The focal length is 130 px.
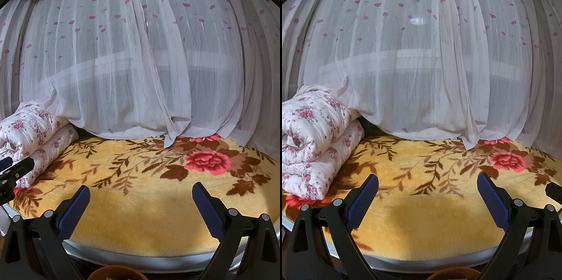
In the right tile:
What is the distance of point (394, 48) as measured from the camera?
0.554 metres

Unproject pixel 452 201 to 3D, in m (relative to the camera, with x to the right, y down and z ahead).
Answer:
(0.084, 0.169, 0.327)

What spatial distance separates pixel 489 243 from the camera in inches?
8.02

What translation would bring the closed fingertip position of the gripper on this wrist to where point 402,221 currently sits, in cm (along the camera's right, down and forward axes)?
(-5.3, 15.4, 13.2)

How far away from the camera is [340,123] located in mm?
462

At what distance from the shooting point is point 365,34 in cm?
46.5

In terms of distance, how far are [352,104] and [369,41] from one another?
0.336 m

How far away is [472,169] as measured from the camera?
0.489 metres

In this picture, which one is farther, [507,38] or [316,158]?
[507,38]

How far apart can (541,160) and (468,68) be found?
0.653m

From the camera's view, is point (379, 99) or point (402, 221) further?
point (379, 99)

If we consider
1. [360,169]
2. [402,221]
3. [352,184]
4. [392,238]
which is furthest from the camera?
[360,169]

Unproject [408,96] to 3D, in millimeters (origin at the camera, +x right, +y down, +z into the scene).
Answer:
(-73, -229, 669)

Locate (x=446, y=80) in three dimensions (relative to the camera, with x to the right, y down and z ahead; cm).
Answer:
(12.2, -30.2, 61.3)

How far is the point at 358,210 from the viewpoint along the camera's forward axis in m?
0.071

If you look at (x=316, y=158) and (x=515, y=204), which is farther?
(x=316, y=158)

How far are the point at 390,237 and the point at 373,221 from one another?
0.061 m

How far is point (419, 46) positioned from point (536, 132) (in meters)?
0.859

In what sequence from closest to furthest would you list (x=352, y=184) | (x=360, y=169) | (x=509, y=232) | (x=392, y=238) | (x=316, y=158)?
(x=509, y=232), (x=392, y=238), (x=316, y=158), (x=352, y=184), (x=360, y=169)

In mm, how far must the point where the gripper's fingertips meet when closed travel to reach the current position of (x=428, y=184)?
312

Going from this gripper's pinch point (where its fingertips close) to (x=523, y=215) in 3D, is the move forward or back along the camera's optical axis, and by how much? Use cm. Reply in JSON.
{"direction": "back", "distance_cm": 8.1}

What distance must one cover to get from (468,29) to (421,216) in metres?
0.886

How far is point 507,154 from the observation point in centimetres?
58.4

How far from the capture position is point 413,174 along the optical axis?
46.0 cm

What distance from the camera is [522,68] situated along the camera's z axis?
57.2 centimetres

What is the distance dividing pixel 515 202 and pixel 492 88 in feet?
2.560

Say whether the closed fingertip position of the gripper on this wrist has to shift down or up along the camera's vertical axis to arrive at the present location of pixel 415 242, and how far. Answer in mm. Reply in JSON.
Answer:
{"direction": "down", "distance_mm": 179}
